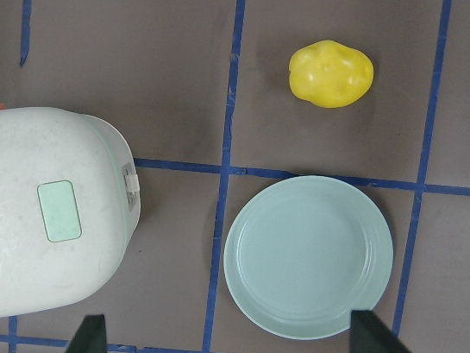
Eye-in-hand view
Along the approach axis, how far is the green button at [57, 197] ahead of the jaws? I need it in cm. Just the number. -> 13.9
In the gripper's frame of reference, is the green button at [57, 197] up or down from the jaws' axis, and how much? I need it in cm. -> up 3.0
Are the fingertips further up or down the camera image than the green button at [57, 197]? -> Down.
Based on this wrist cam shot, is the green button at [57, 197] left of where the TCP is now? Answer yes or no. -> Yes.
